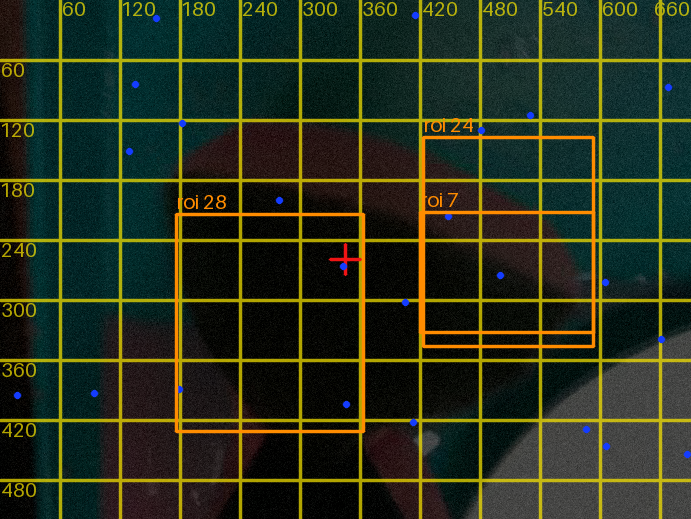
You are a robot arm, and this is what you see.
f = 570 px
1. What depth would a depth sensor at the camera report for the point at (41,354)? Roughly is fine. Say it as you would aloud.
fifteen centimetres
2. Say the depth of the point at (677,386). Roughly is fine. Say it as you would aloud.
sixteen centimetres
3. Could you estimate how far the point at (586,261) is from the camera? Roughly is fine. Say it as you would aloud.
sixteen centimetres
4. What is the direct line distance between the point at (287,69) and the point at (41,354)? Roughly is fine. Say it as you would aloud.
ten centimetres
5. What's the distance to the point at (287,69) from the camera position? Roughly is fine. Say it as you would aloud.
fifteen centimetres
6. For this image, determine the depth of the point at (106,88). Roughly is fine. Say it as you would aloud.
fifteen centimetres
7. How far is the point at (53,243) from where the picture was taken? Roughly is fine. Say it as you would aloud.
fifteen centimetres
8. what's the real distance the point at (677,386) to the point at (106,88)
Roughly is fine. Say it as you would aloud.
seventeen centimetres
